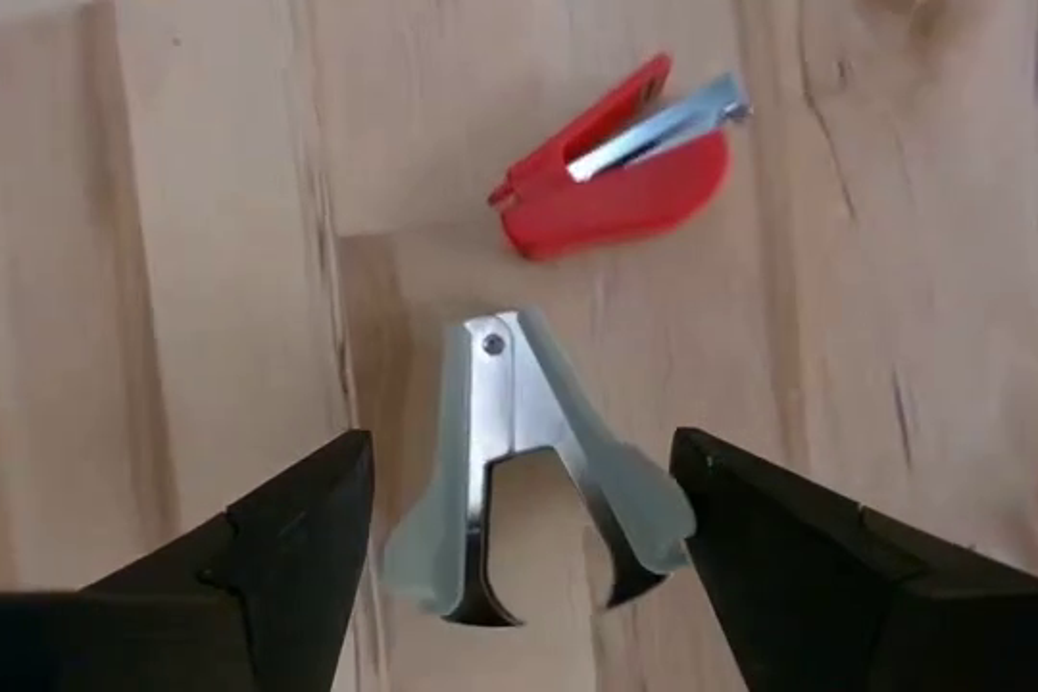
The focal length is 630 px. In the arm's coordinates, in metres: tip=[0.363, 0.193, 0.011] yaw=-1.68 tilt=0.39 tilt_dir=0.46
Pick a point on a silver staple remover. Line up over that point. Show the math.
Silver staple remover: pixel (496, 408)
Spot straight below the gripper: (529, 453)
Gap right in the image ≈ -0.004 m
Gap up in the image ≈ 0.010 m
Image right, in the arm's axes = (cos(yaw), sin(yaw)) = (cos(-1.68), sin(-1.68)) = (-0.109, -0.994)
Image up, in the arm's axes = (-sin(yaw), cos(yaw)) = (0.994, -0.109)
Move = gap right · image right + gap up · image up = -0.004 · (-0.109, -0.994) + 0.010 · (0.994, -0.109) = (0.010, 0.003) m
Goal = tip + move = (0.363, 0.193) + (0.010, 0.003) = (0.373, 0.196) m
Length of the move = √(0.010² + 0.003²) = 0.010 m
Lined up to begin with (within 0.02 m)? 0.010 < 0.02, so yes
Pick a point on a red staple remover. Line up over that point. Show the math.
Red staple remover: pixel (617, 164)
Spot straight below the gripper: (529, 453)
Gap right in the image ≈ 0.015 m
Gap up in the image ≈ 0.050 m
Image right, in the arm's axes = (cos(yaw), sin(yaw)) = (cos(-1.68), sin(-1.68)) = (-0.109, -0.994)
Image up, in the arm's axes = (-sin(yaw), cos(yaw)) = (0.994, -0.109)
Move = gap right · image right + gap up · image up = 0.015 · (-0.109, -0.994) + 0.050 · (0.994, -0.109) = (0.048, -0.020) m
Goal = tip + move = (0.363, 0.193) + (0.048, -0.020) = (0.411, 0.173) m
Length of the move = √(0.048² + (-0.020)²) = 0.052 m
Lined up to begin with (within 0.02 m)? 0.052 ≥ 0.02, so no
